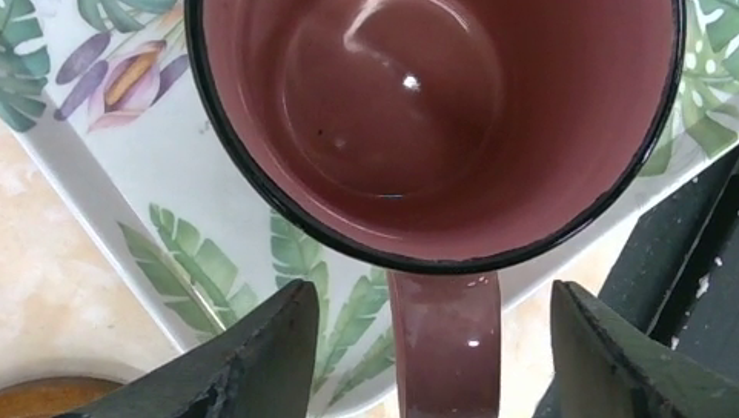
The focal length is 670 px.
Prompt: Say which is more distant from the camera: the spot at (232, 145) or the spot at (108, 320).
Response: The spot at (108, 320).

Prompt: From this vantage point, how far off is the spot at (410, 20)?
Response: About 8.3 inches.

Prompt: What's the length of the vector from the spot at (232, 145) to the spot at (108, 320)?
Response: About 5.8 inches.

